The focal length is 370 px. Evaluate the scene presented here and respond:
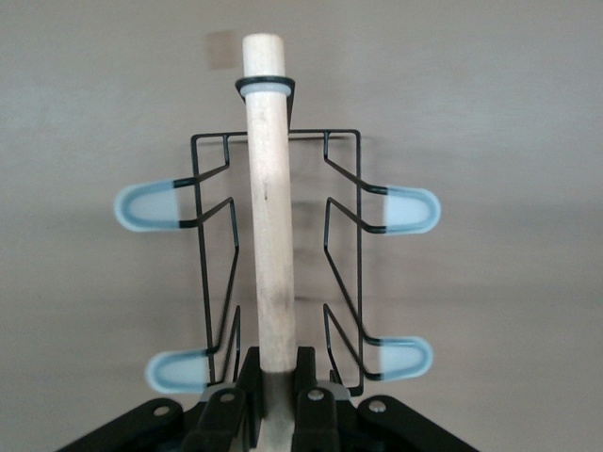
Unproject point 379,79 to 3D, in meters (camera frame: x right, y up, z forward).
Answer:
(0.062, 0.125, 0.301)

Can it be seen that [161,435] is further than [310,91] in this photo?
No

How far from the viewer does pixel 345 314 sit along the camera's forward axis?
334 mm

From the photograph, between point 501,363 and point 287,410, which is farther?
point 501,363

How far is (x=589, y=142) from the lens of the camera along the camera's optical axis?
0.304m

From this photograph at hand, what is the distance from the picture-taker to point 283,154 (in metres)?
0.132

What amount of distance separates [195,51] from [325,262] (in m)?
0.210

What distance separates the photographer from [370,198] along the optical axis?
31.7 centimetres

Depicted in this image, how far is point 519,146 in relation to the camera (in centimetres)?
30.6

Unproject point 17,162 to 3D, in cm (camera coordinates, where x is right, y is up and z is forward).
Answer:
(-25.4, 6.0, 32.1)

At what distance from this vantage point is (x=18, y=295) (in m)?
0.341

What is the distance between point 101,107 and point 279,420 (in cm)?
29.8

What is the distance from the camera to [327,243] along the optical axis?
1.057ft

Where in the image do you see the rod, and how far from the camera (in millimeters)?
(268,207), 131 millimeters

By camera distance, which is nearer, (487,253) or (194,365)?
(194,365)

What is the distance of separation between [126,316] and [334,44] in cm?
30.5

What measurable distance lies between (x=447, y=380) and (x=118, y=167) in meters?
0.358

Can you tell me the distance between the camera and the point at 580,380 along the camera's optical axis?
0.338 m
